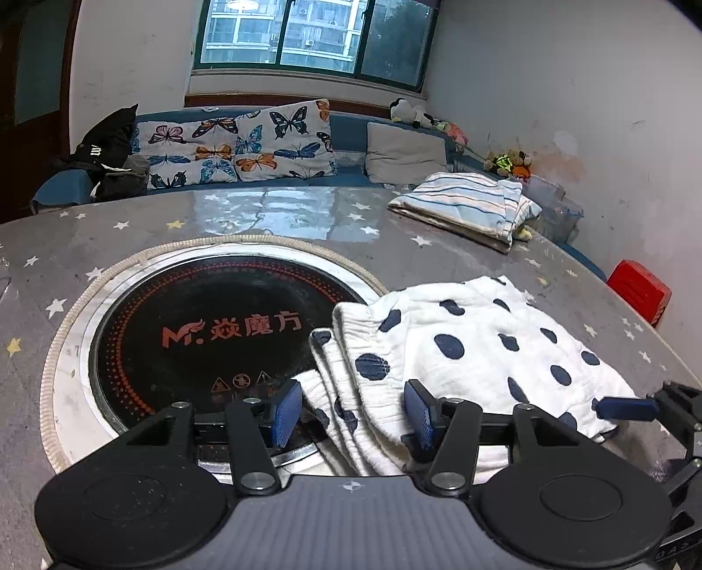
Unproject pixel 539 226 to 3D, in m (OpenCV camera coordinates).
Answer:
(1.015, -0.446, 1.540)

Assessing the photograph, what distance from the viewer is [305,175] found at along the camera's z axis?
5.547 ft

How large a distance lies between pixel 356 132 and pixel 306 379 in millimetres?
2015

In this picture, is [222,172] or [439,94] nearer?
[222,172]

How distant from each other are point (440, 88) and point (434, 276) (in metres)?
2.80

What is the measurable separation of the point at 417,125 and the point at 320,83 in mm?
839

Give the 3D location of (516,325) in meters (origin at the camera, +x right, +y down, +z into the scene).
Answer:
(0.130, 0.014, 0.239)

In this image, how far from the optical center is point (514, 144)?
1.82 m

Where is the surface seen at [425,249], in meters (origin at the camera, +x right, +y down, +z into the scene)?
(0.091, -0.074, 0.403)

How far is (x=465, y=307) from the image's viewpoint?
0.788 feet

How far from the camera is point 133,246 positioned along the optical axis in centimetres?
30.3

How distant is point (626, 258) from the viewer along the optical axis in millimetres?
1264

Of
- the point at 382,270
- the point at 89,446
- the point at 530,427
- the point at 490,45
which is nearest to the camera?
the point at 530,427

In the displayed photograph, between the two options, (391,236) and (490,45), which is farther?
(490,45)

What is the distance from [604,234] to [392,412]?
189.4cm

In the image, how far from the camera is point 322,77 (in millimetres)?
2067

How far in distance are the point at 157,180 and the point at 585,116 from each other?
2324 millimetres

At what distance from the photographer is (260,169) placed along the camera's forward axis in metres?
1.55

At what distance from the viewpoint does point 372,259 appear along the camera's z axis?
0.35 meters

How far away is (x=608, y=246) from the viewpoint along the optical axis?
135.9 centimetres

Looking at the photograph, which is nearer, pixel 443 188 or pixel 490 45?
pixel 443 188

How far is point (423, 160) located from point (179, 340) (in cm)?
208.1

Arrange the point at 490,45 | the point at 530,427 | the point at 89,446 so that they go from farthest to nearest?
the point at 490,45, the point at 89,446, the point at 530,427
